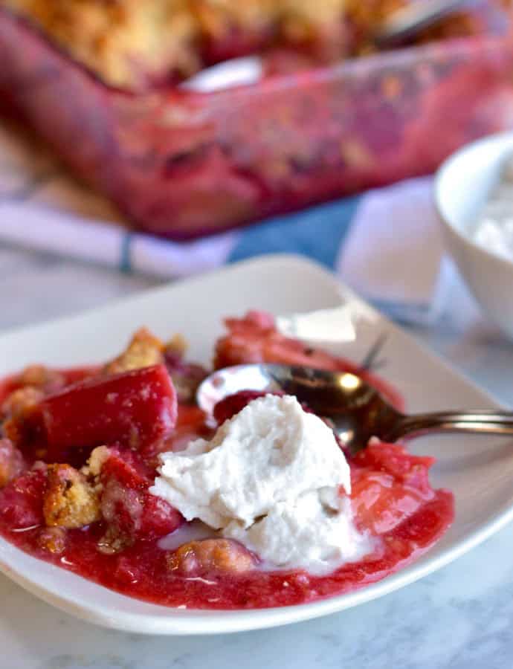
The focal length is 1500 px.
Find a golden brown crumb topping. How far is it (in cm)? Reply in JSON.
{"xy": [210, 557], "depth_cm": 39.3}
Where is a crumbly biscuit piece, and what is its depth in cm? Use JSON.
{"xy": [69, 499], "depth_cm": 40.5}
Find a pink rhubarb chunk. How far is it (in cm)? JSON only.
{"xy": [111, 411], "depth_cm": 42.4}
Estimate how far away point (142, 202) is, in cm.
61.1
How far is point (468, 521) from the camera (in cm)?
41.3
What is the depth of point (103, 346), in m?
0.521
